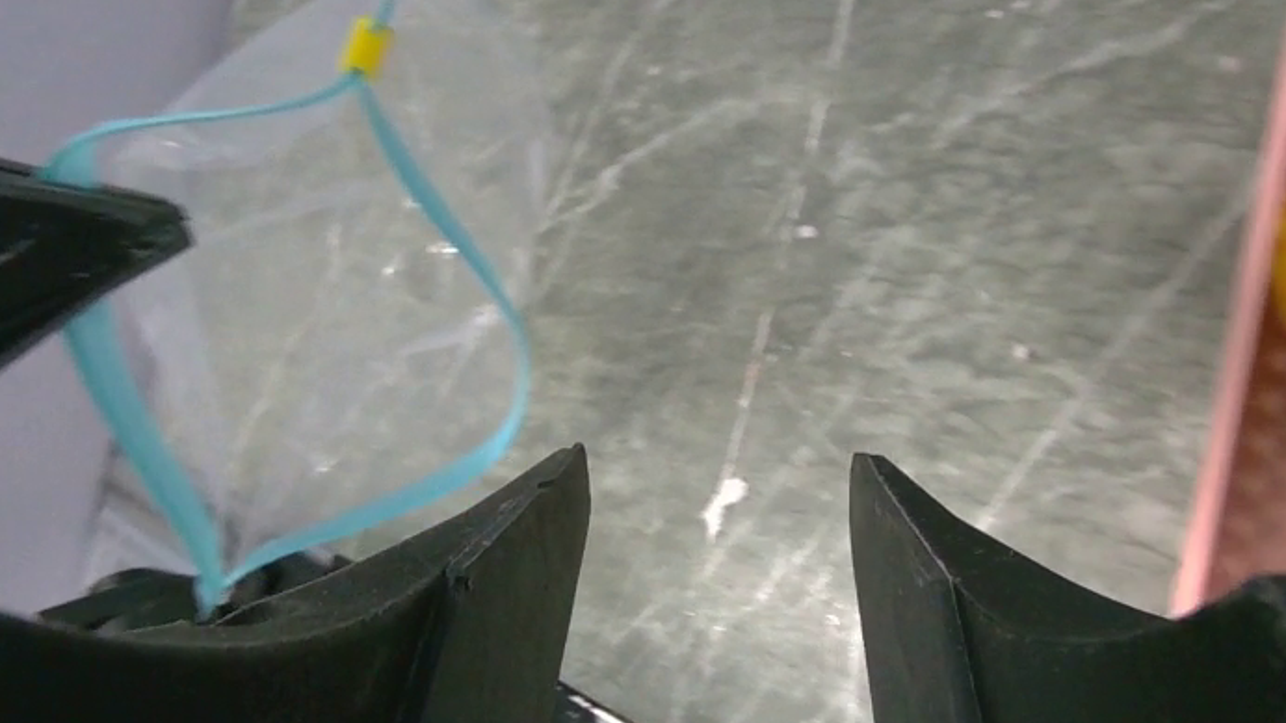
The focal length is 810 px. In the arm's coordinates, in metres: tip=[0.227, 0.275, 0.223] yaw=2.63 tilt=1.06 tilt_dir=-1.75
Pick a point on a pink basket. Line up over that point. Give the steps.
Pink basket: at (1231, 391)
Where the gripper would land: (993, 460)
Offset right in the image ≈ 0.084 m
Offset up in the image ≈ 0.020 m
Image right, in the arm's axes = (cos(yaw), sin(yaw)) = (cos(2.63), sin(2.63)) = (-0.872, 0.490)
Image up, in the arm's axes = (-sin(yaw), cos(yaw)) = (-0.490, -0.872)
Move = offset right × image right + offset up × image up = 0.084 × (-0.872, 0.490) + 0.020 × (-0.490, -0.872) = (-0.083, 0.024) m
Goal = tip + move = (0.227, 0.275) + (-0.083, 0.024) = (0.144, 0.299) m
Distance to move = √((-0.083)² + 0.024²) = 0.086 m
Lined up to begin with (within 0.02 m)? 0.086 ≥ 0.02, so no
